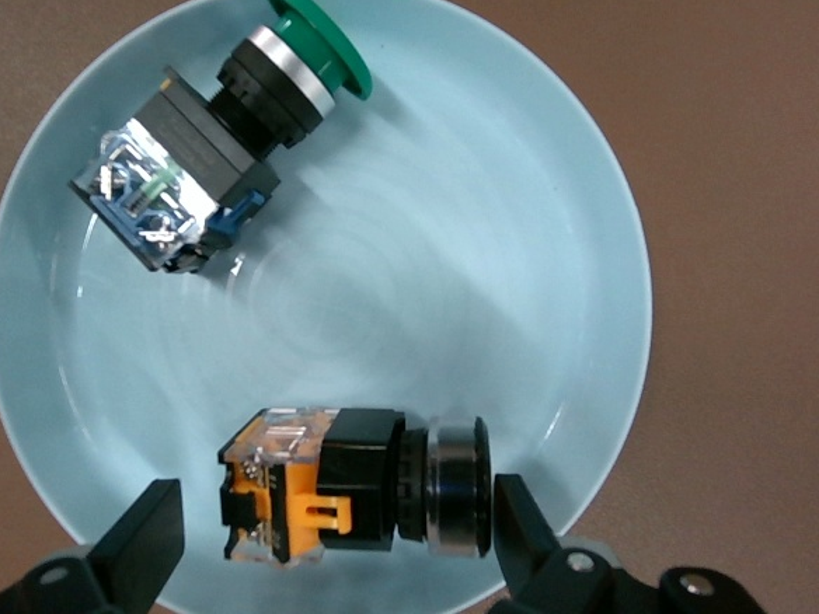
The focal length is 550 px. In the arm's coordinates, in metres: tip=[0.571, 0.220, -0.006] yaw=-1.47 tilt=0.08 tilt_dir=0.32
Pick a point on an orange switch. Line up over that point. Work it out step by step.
Orange switch: pixel (355, 485)
Spot straight below the gripper: (340, 488)
Gap right in the image: about 0.007 m
Gap up in the image: about 0.013 m
Image right, in the arm's axes = (cos(yaw), sin(yaw)) = (cos(-1.47), sin(-1.47)) = (0.101, -0.995)
Image up, in the arm's axes = (-sin(yaw), cos(yaw)) = (0.995, 0.101)
Move = gap right * image right + gap up * image up = 0.007 * (0.101, -0.995) + 0.013 * (0.995, 0.101) = (0.014, -0.006) m
Target = tip + move = (0.571, 0.220) + (0.014, -0.006) = (0.585, 0.214) m
Distance to move = sqrt(0.014^2 + (-0.006)^2) = 0.015 m
Lined up before moving (within 0.02 m)? 0.015 < 0.02, so yes
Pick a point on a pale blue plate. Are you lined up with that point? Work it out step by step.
Pale blue plate: pixel (595, 220)
Spot straight below the gripper: (340, 488)
Gap right in the image: about 0.077 m
Gap up in the image: about 0.080 m
Image right, in the arm's axes = (cos(yaw), sin(yaw)) = (cos(-1.47), sin(-1.47)) = (0.101, -0.995)
Image up, in the arm's axes = (-sin(yaw), cos(yaw)) = (0.995, 0.101)
Move = gap right * image right + gap up * image up = 0.077 * (0.101, -0.995) + 0.080 * (0.995, 0.101) = (0.087, -0.069) m
Target = tip + move = (0.571, 0.220) + (0.087, -0.069) = (0.658, 0.151) m
Distance to move = sqrt(0.087^2 + (-0.069)^2) = 0.111 m
Lined up (within 0.02 m)? 0.111 >= 0.02, so no
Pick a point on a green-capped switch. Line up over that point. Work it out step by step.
Green-capped switch: pixel (209, 131)
Spot straight below the gripper: (340, 488)
Gap right in the image: about -0.030 m
Gap up in the image: about 0.104 m
Image right, in the arm's axes = (cos(yaw), sin(yaw)) = (cos(-1.47), sin(-1.47)) = (0.101, -0.995)
Image up, in the arm's axes = (-sin(yaw), cos(yaw)) = (0.995, 0.101)
Move = gap right * image right + gap up * image up = -0.030 * (0.101, -0.995) + 0.104 * (0.995, 0.101) = (0.100, 0.040) m
Target = tip + move = (0.571, 0.220) + (0.100, 0.040) = (0.671, 0.260) m
Distance to move = sqrt(0.100^2 + 0.040^2) = 0.108 m
Lined up before moving (within 0.02 m)? 0.108 >= 0.02, so no
